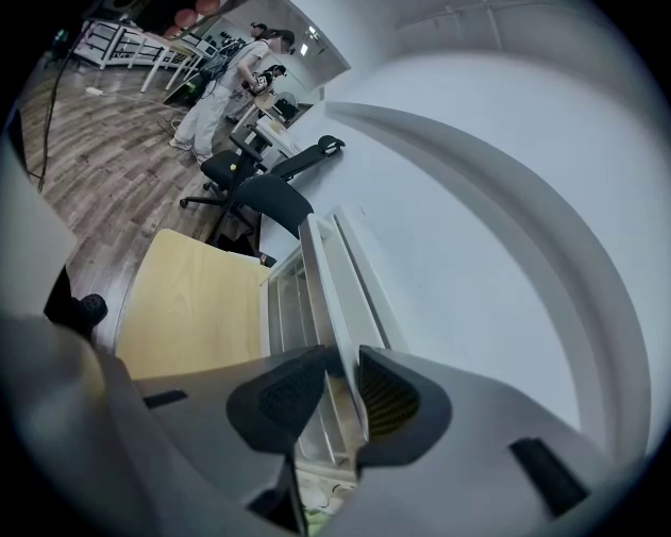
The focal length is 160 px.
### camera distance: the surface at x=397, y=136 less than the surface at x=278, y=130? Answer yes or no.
Yes

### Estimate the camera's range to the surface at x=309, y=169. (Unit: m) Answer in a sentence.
Looking through the camera, the surface at x=309, y=169 is about 1.296m away.

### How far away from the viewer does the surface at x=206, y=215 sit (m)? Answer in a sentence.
The distance from the camera to the surface at x=206, y=215 is 1.109m.

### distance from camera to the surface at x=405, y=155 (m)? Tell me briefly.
The surface at x=405, y=155 sits 0.711m from the camera.

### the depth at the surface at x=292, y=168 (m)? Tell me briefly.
Measured from the camera, the surface at x=292, y=168 is 1.009m away.

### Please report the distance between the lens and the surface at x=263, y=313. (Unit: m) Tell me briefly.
The camera depth at the surface at x=263, y=313 is 0.310m.

